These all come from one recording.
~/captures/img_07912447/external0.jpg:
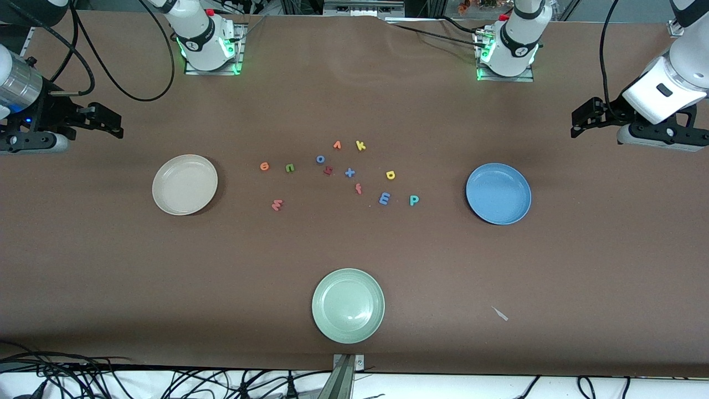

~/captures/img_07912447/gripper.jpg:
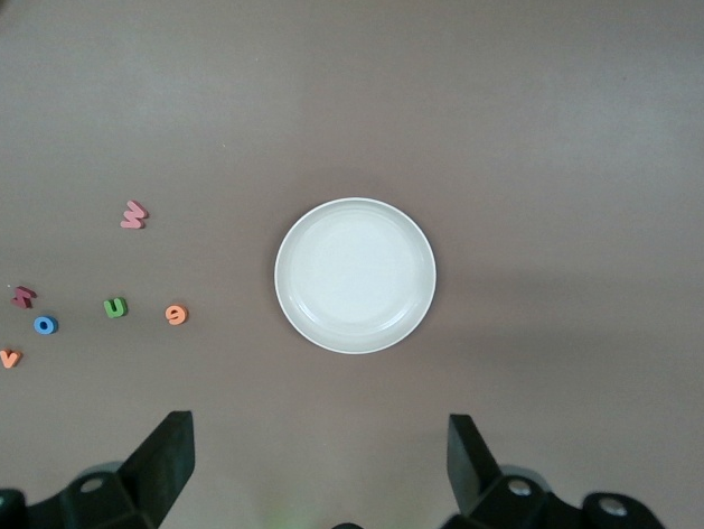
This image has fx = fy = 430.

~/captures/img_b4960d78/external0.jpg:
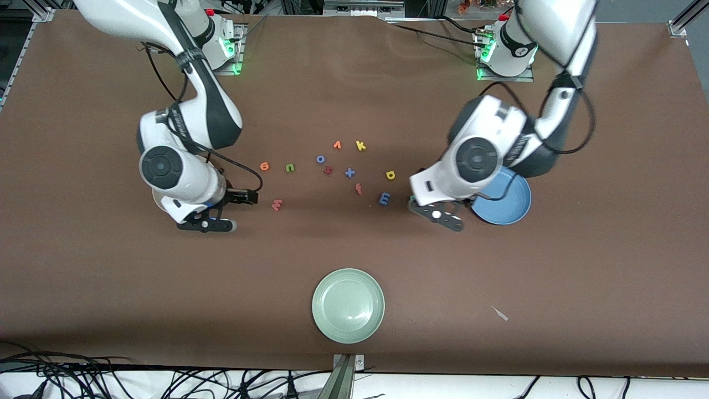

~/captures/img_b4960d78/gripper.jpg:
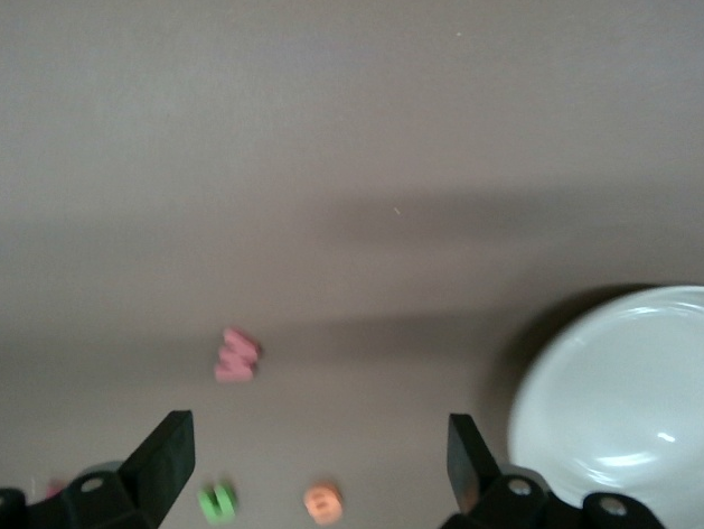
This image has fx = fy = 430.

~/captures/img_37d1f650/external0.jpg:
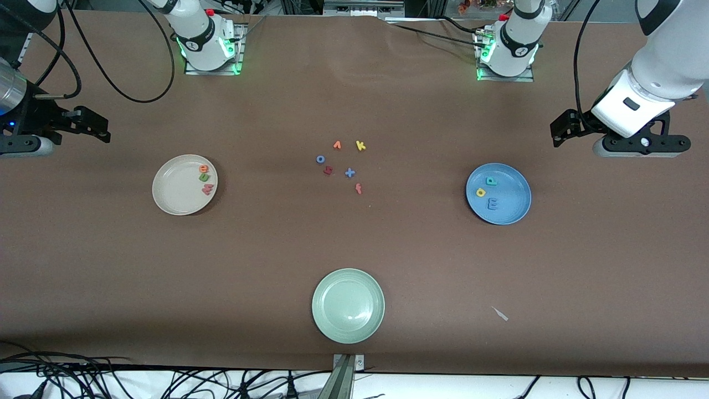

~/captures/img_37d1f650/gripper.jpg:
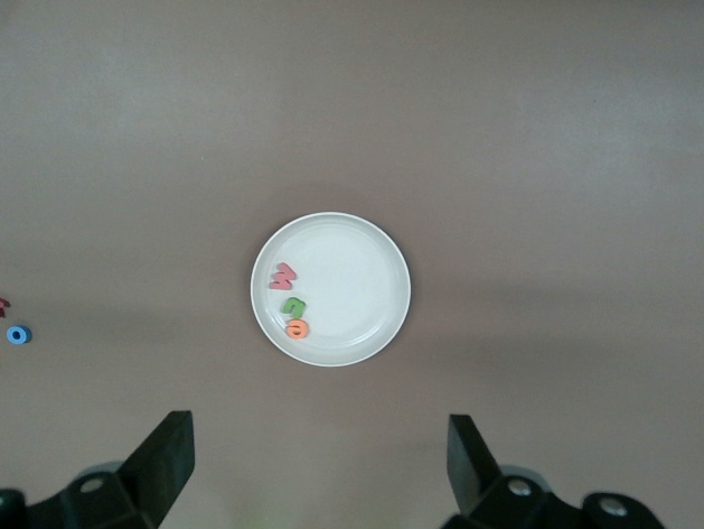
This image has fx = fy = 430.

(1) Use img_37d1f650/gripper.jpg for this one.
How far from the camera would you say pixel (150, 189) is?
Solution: ~53.6 centimeters
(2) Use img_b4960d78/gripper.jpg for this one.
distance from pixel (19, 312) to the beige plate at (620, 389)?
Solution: ~41.8 centimeters
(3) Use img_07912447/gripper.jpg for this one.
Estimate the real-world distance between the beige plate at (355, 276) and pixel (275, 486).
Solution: ~33.9 centimeters
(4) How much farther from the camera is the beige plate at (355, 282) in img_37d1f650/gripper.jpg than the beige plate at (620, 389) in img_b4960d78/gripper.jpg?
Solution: 25.9 centimeters
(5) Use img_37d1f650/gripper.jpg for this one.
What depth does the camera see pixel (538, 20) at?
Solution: ~50.3 centimeters
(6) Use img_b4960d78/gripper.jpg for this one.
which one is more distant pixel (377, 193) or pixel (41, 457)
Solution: pixel (41, 457)
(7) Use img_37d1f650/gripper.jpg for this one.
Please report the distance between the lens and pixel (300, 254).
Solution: ~54.8 centimeters
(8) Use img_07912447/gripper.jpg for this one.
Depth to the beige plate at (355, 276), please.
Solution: ~55.5 centimeters
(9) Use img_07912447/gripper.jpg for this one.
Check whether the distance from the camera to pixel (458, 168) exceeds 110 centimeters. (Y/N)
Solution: N
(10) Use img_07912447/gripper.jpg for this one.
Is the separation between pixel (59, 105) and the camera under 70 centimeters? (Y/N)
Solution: Y
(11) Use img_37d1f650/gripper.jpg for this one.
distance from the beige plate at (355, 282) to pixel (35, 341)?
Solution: ~43.4 centimeters
